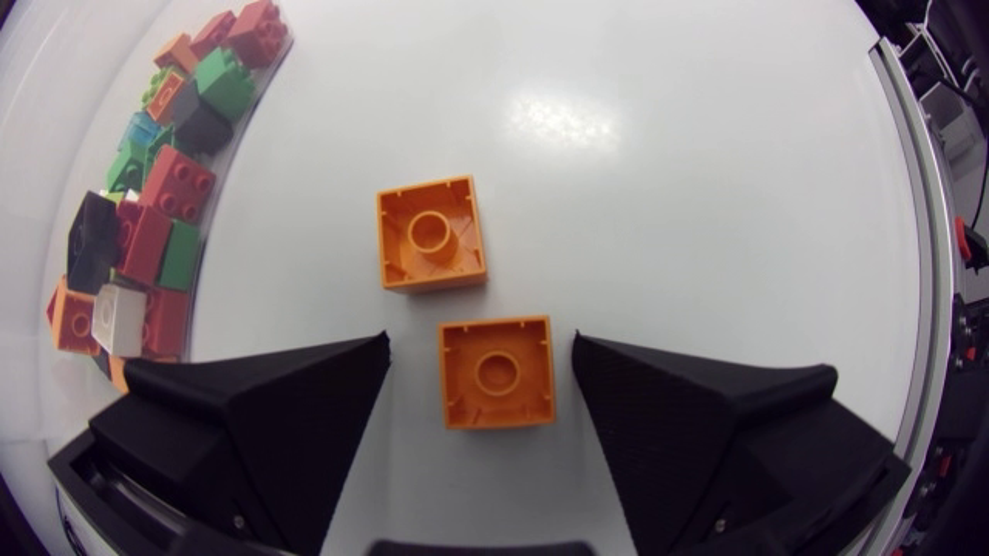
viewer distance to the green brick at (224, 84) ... 12 cm
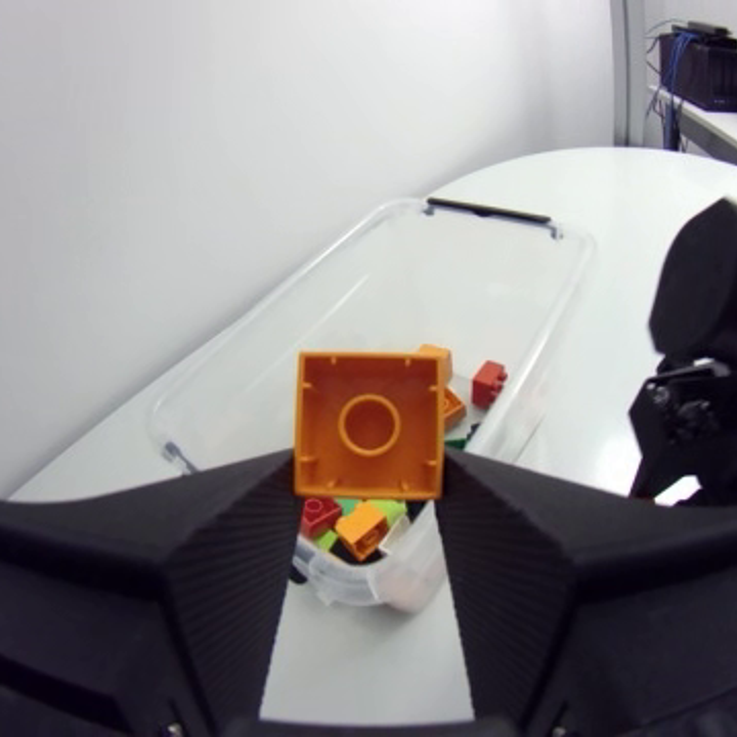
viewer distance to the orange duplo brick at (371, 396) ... 10 cm
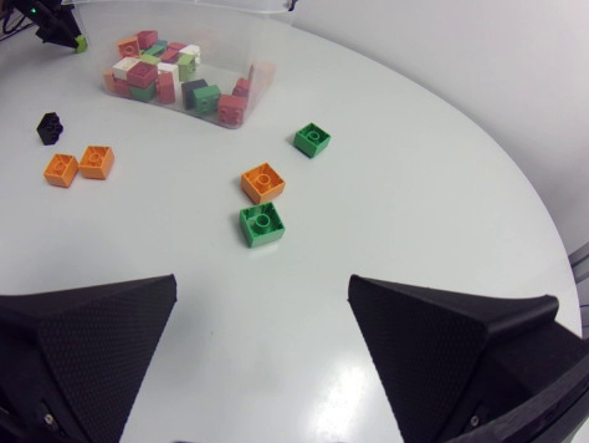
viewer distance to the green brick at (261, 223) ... 27 cm
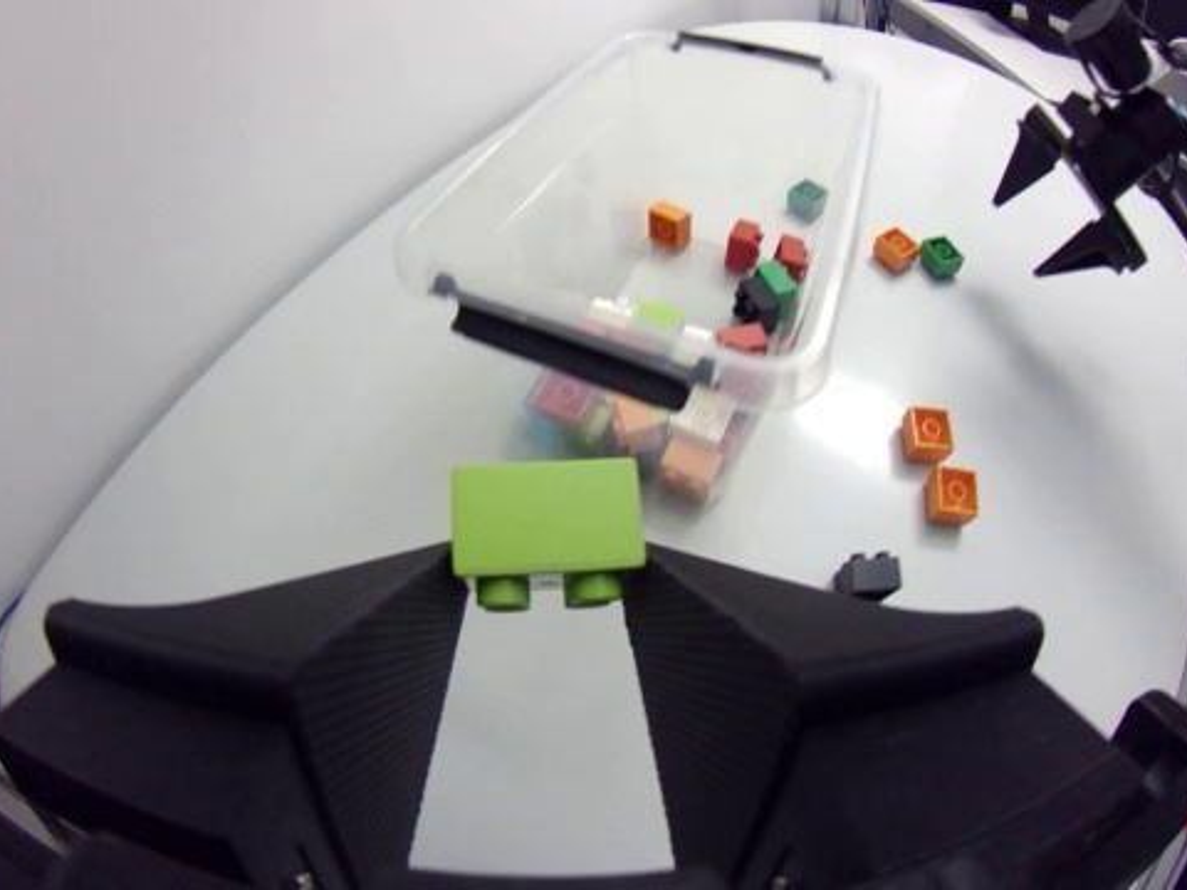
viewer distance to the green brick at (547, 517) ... 10 cm
